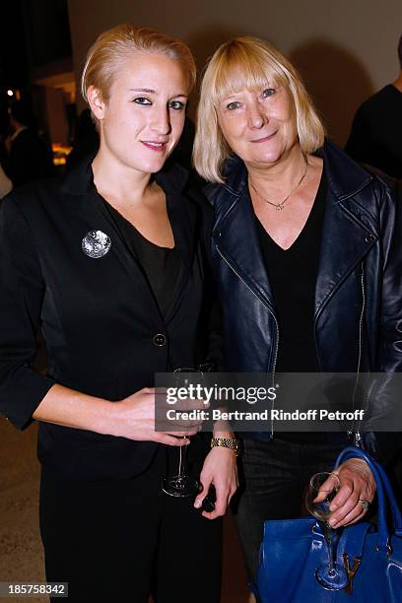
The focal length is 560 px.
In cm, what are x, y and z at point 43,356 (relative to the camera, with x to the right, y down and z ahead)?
(-133, 46, 476)

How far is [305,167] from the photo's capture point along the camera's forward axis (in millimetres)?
1683

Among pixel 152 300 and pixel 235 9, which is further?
pixel 235 9

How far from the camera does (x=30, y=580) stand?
2.34m

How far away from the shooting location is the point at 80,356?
131cm

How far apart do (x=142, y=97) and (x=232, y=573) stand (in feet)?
6.62

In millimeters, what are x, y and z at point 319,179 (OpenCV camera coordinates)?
(349, -358, 1656)

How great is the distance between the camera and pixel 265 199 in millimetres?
1682

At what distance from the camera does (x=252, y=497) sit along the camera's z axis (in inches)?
65.5

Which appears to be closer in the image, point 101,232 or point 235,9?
point 101,232

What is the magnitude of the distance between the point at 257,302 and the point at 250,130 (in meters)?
0.48

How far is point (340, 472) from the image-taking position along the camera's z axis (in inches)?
54.7

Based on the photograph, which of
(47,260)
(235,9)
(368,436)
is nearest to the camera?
(47,260)

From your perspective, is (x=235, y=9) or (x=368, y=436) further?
(x=235, y=9)

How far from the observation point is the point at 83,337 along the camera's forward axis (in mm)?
1294

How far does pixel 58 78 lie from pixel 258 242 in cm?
892

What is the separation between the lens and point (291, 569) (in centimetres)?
136

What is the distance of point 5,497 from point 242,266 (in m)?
2.08

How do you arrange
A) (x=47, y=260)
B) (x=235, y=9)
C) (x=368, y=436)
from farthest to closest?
(x=235, y=9) → (x=368, y=436) → (x=47, y=260)

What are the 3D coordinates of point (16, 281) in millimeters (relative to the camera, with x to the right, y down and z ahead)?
(-405, -44, 1236)

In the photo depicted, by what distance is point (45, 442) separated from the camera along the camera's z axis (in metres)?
1.39

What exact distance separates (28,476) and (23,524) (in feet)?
1.33

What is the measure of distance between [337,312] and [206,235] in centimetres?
42
